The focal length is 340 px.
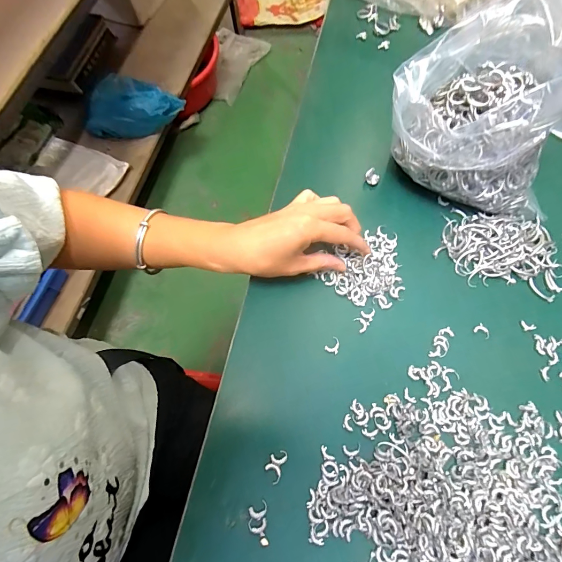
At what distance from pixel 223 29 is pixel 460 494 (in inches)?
69.12

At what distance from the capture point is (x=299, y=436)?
286mm

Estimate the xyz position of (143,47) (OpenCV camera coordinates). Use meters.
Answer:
(-0.480, -0.815, 1.279)

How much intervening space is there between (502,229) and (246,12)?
1.695 meters

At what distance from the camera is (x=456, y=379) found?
0.298 metres

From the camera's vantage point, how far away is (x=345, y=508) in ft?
0.850

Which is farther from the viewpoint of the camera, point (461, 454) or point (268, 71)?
point (268, 71)

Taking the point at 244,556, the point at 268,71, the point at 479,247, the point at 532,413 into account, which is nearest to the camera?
the point at 244,556

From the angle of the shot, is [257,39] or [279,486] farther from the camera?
[257,39]

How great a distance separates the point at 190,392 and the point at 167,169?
1.154 m

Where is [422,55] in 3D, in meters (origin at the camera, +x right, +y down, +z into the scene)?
(0.129, -0.201, 0.313)

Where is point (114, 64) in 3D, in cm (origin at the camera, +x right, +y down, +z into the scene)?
(-56.3, -73.1, 123.9)

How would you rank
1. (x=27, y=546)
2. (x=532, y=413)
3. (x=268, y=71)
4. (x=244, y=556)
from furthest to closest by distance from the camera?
(x=268, y=71)
(x=532, y=413)
(x=244, y=556)
(x=27, y=546)

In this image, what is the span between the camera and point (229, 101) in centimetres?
143.6

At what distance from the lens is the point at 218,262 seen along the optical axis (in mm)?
311

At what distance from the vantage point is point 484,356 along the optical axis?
1.002 ft

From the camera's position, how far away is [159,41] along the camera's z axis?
1292 millimetres

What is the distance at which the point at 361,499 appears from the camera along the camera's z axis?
0.259 metres

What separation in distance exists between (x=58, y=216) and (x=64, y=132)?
1116 mm

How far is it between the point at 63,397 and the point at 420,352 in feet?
0.977

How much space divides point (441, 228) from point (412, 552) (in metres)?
0.302

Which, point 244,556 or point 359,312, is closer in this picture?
point 244,556

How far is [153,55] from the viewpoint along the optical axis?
129.4 centimetres
